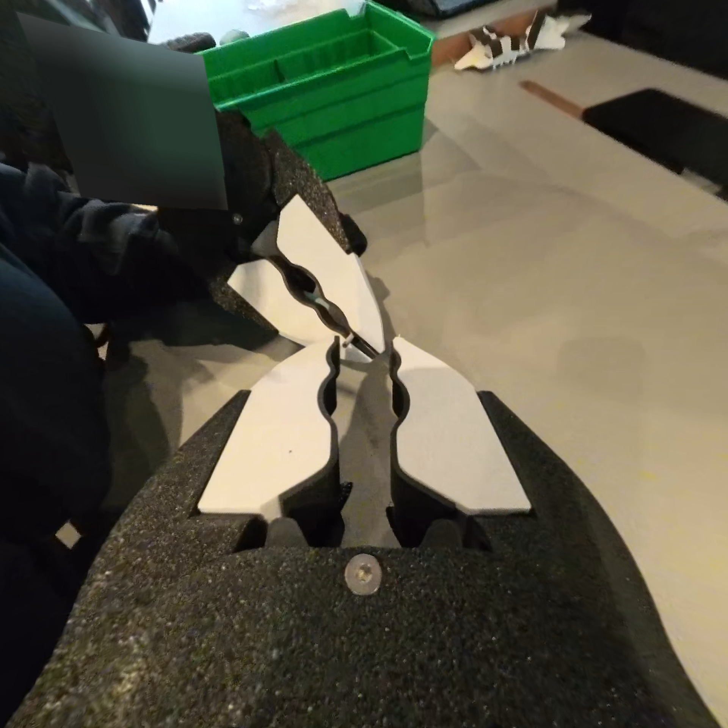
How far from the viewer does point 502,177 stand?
0.340m

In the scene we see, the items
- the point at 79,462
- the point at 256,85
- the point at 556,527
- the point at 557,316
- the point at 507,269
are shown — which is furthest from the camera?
the point at 256,85

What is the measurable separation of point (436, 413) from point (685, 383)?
8.73 inches

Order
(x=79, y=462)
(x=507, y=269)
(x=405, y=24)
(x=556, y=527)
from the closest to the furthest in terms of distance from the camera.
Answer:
(x=556, y=527) → (x=79, y=462) → (x=507, y=269) → (x=405, y=24)

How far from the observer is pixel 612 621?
1.83 inches

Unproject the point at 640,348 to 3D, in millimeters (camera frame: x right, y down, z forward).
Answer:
(196, -11, 217)

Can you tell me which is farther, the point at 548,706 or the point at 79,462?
the point at 79,462

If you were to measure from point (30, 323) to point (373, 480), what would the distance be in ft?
0.786

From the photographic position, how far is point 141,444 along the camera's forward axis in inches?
9.33

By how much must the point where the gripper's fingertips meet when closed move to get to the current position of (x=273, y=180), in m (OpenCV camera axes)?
(-0.047, -0.084, 0.014)

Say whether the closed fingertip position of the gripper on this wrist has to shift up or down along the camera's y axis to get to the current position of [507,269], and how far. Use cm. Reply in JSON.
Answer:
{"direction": "up", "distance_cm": 7.5}

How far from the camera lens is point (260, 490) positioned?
0.065 m

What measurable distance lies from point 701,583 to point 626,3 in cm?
75.3

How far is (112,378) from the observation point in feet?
0.901

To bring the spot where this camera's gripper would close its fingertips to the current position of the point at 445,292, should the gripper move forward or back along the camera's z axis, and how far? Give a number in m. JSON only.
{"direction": "forward", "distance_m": 0.126}

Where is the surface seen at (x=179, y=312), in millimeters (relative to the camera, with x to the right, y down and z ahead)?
(-185, -51, 305)

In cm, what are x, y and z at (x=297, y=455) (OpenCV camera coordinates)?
(-1.6, 2.2, 7.3)

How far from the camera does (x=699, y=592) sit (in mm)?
149

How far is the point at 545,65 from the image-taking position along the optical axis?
464 mm

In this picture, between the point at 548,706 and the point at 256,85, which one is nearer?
the point at 548,706

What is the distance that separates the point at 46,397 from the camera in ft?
0.629

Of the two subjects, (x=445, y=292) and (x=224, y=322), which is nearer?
(x=445, y=292)

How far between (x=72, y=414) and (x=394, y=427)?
21.9 cm

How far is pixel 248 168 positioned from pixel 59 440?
200 millimetres

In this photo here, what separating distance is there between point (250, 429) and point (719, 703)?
22.9 cm

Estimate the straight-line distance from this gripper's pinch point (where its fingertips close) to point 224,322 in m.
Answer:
0.200

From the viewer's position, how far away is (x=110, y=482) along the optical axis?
8.78 inches
